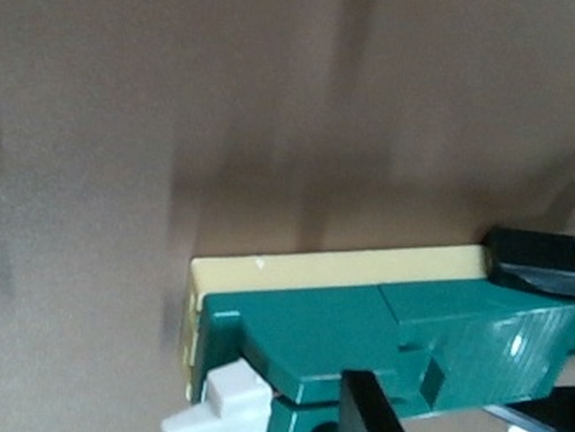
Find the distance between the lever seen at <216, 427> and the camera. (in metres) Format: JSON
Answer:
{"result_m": 0.17}
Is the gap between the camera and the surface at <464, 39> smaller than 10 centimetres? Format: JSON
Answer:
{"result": false}
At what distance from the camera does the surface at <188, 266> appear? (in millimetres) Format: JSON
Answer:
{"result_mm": 196}
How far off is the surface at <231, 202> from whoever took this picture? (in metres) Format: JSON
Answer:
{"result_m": 0.19}
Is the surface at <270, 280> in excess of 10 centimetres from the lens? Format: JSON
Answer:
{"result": true}
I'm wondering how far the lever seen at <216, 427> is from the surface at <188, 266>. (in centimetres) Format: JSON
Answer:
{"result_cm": 5}
